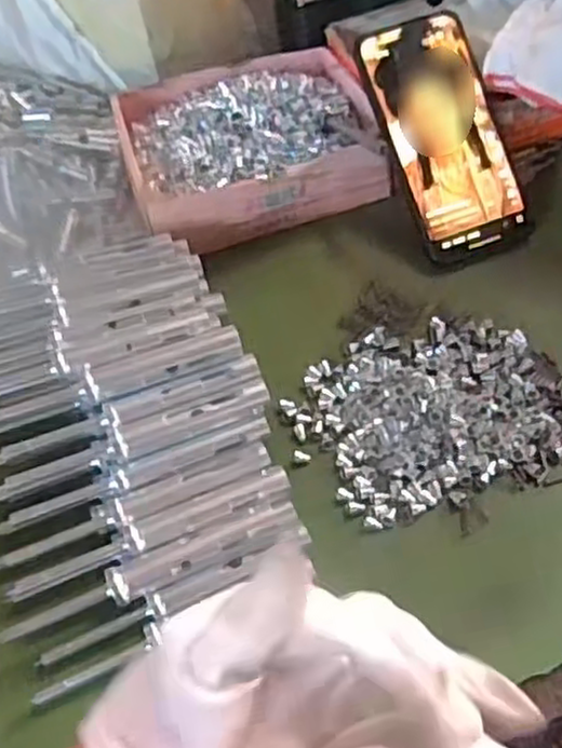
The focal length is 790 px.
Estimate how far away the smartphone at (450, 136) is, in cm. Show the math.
Edge pixels: (400, 22), (485, 251)
Real span parallel to the image plane ≈ 16.2 cm
Span in the image = √((485 − 400)² + (251 − 22)²) = 244 px
Distance = focal length × real span ÷ span in the image = 790 × 16.2 ÷ 244 = 52.5 cm
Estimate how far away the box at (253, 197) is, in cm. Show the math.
Edge pixels: (130, 189), (373, 114)
Real span parallel to the image plane ≈ 18.5 cm
Span in the image = √((373 − 130)² + (189 − 114)²) = 254 px
Distance = focal length × real span ÷ span in the image = 790 × 18.5 ÷ 254 = 57.5 cm
